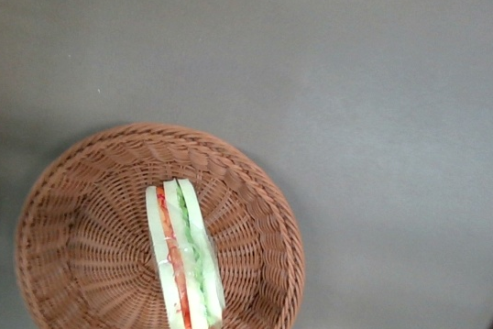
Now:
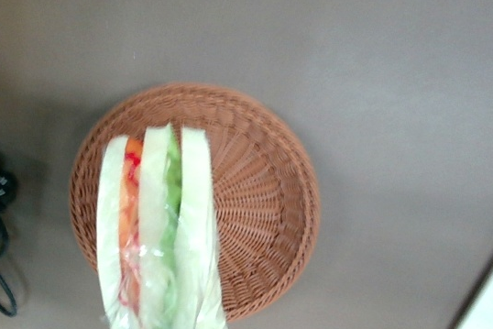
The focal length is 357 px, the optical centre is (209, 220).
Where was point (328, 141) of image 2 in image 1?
[314, 190]
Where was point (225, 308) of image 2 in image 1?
out of view
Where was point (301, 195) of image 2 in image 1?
[283, 252]
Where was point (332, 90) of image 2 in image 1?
[317, 135]
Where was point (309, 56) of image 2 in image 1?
[292, 98]
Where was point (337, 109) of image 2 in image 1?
[324, 156]
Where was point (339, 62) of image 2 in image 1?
[325, 106]
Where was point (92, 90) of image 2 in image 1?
[49, 126]
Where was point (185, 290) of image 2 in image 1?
moved
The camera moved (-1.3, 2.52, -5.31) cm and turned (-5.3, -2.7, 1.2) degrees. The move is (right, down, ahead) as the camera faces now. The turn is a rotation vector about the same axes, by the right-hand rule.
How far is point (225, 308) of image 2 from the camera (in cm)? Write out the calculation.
In image 1: out of view, so can't triangulate
Depth ≈ 45.3 cm
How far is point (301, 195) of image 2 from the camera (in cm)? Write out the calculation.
In image 1: (283, 252)
Lens distortion: small
Without the rotation = (283, 252) rotated by (5.3, 2.7, -1.2) degrees = (301, 217)
Disparity in y = 217 - 195 = 22 px
Pixels from centre = 217 - 220 = -3 px
Depth = (focal length × move down - pixels from centre × move ahead) / disparity = (357 × 2.52 - (-3) × (-5.31)) / 22 = (899.64 - 15.93) / 22 = 883.71 / 22 = 40.2 cm
